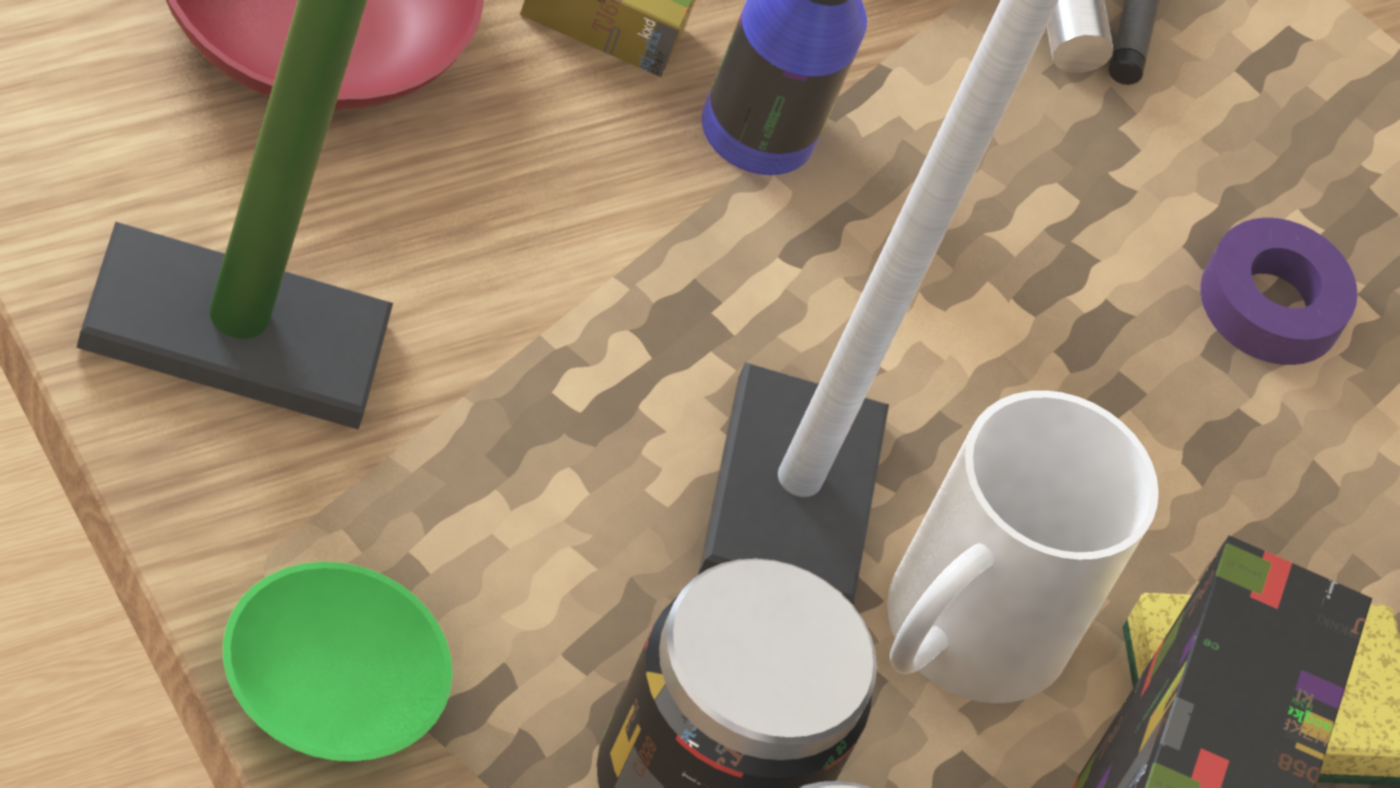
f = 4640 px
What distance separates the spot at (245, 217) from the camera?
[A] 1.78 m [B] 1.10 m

A

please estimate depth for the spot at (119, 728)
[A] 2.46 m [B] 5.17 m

A

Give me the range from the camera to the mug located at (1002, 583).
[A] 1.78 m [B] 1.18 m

A

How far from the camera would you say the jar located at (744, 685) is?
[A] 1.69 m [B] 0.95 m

A

